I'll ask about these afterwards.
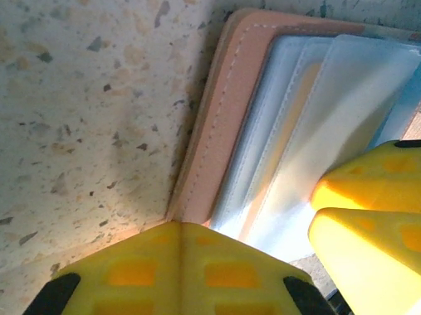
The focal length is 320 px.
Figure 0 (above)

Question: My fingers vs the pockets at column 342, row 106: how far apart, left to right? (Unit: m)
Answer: The left/right gap between the gripper fingers and the pockets at column 342, row 106 measures 0.051 metres right.

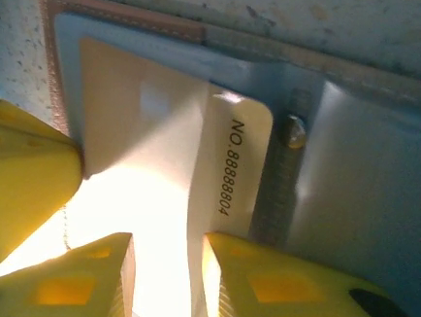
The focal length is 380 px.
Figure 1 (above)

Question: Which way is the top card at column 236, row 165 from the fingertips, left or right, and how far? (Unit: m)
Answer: The lateral move that lines the hand up with the top card at column 236, row 165 is 0.013 metres right.

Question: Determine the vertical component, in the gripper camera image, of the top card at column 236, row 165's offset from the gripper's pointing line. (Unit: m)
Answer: Measured in the wrist cam image, the top card at column 236, row 165's vertical distance from the end effector's aim line is 0.027 metres up.

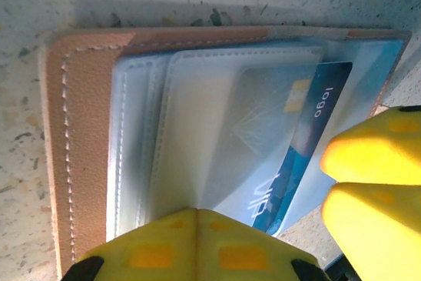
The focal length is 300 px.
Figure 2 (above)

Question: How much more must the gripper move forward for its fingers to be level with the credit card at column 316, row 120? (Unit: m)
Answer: Counting only the direction the gripper points, the credit card at column 316, row 120 is ahead of the jaw tips by 0.037 metres.

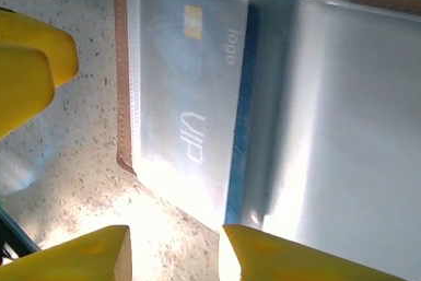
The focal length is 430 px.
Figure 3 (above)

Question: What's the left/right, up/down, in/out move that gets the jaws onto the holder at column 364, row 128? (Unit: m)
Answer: The end effector reaches the holder at column 364, row 128 with its fingertips after moving 0.050 metres right, 0.013 metres up and 0.028 metres forward.

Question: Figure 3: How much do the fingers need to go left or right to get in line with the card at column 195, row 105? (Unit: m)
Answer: The side offset from the fingertips to the card at column 195, row 105 works out to 0.008 metres right.

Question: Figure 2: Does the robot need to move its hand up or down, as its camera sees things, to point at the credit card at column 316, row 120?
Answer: As shown by the wrist cam, the gripper reaches the credit card at column 316, row 120 in aim by moving up.

